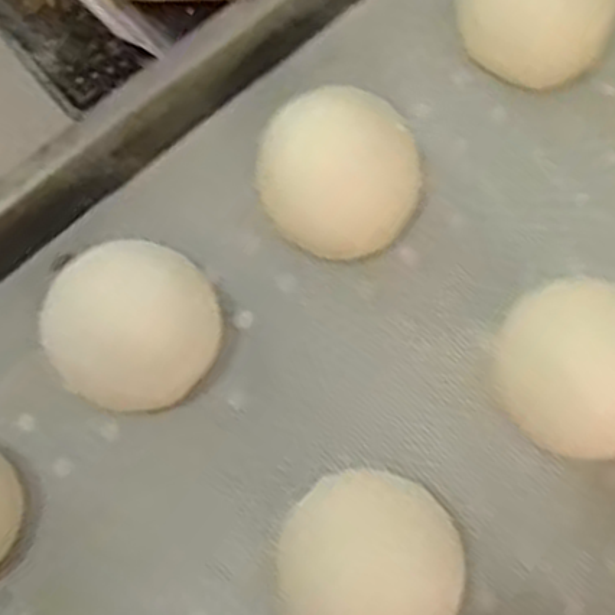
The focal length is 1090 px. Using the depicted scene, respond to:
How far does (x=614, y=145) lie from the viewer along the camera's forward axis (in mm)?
480

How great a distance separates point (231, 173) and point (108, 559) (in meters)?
0.169

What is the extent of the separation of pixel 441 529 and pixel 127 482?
5.14 inches

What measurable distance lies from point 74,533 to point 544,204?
242 mm

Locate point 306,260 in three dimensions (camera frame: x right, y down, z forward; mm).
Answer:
(0, -21, 474)

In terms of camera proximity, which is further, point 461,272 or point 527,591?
point 461,272

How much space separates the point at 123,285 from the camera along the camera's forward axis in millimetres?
430

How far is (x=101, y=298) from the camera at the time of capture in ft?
1.407

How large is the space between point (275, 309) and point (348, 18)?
0.454ft

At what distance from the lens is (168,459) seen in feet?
1.493

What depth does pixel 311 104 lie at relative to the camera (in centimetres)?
44.3

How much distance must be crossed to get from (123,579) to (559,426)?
0.182 meters

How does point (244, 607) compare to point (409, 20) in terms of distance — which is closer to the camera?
point (244, 607)

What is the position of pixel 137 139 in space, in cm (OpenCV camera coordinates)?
(-7.2, -7.1, 45.7)

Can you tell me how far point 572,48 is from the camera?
0.472m

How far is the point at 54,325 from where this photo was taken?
1.408 ft

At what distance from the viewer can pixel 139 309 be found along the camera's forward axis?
1.415ft

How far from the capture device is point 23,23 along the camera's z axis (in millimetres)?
1447

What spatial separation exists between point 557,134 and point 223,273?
16.2cm

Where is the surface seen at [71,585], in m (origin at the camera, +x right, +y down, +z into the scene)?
(-0.093, 0.109, 0.442)
